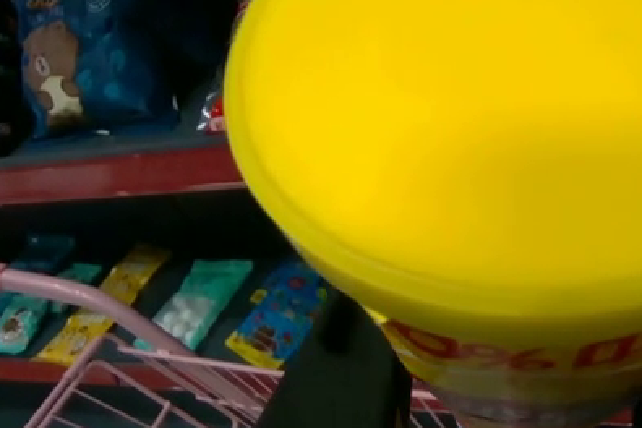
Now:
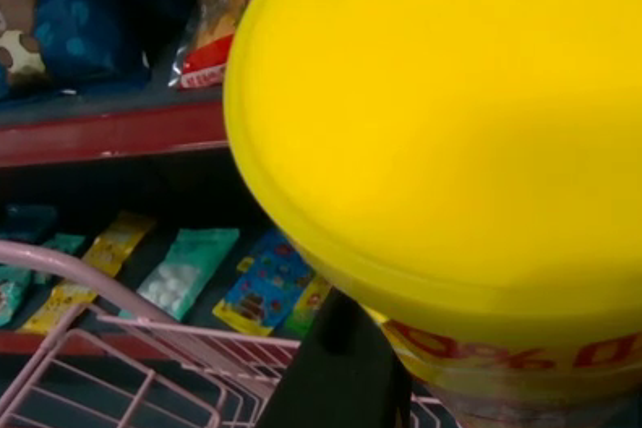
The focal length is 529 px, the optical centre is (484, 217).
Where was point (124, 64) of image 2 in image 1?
[156, 107]
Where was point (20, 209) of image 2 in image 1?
[40, 240]
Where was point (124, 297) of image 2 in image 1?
[141, 326]
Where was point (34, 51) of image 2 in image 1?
[74, 95]
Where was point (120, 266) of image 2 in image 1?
[136, 295]
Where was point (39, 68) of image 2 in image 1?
[77, 111]
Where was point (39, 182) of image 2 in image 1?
[61, 212]
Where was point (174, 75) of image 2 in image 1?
[203, 119]
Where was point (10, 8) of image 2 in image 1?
[54, 56]
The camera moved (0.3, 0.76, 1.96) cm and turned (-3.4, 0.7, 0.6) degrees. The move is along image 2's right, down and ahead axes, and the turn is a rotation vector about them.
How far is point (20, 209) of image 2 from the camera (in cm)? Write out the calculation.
In image 1: (40, 240)
Lens distortion: small
Without the rotation = (40, 240) rotated by (3.4, -0.7, -0.6) degrees = (29, 213)
Disparity in x = 29 - 20 = 9 px, too small to triangulate
Estimated depth: about 115.6 cm
